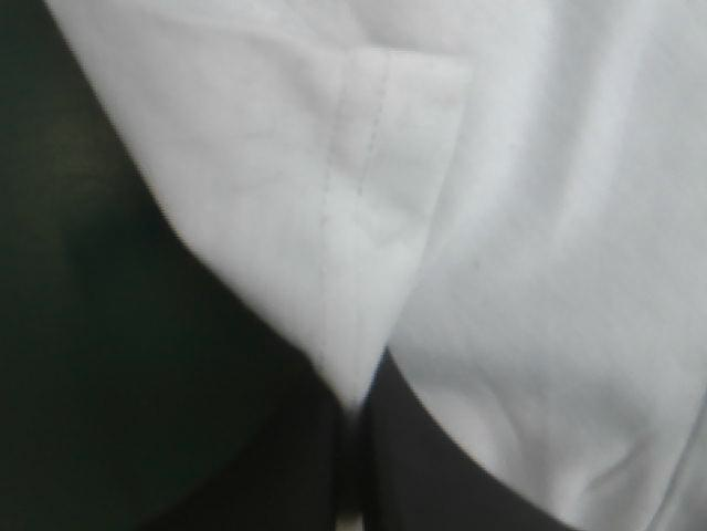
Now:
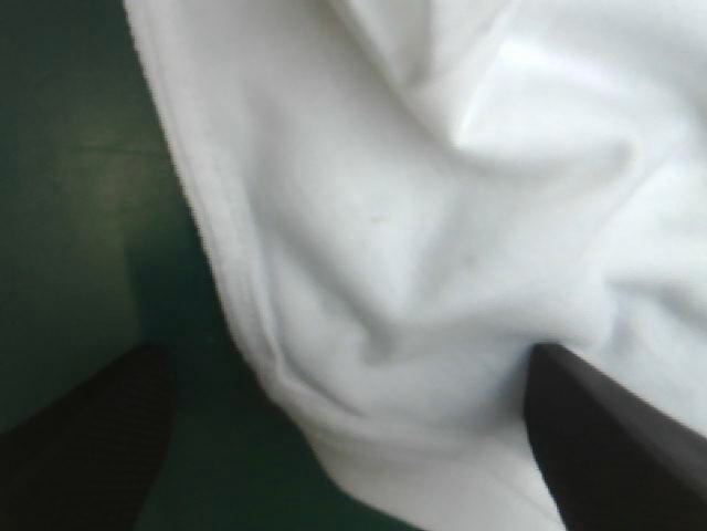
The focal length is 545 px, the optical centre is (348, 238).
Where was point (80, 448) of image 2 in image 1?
on the gripper
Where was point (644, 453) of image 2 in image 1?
on the gripper
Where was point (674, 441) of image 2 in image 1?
on the gripper
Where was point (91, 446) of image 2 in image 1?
on the gripper
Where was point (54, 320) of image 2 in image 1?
out of view
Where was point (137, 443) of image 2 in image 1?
on the gripper
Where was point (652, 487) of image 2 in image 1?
on the gripper
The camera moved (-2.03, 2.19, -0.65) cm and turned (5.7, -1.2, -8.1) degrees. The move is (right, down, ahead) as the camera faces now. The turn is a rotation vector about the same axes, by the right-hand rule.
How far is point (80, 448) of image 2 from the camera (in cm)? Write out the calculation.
Match in image 1: it moves with the camera, so can't triangulate
Estimated depth: about 8.3 cm
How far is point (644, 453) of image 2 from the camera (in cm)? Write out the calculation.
Match in image 1: it moves with the camera, so can't triangulate
Estimated depth: about 7.8 cm
